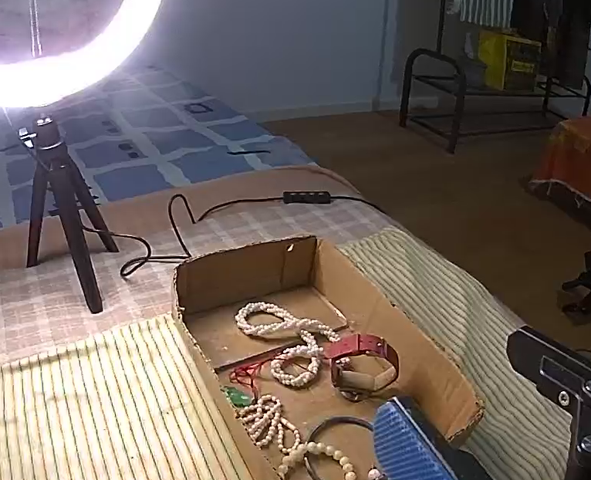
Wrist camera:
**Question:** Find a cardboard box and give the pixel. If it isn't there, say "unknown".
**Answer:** (427, 351)

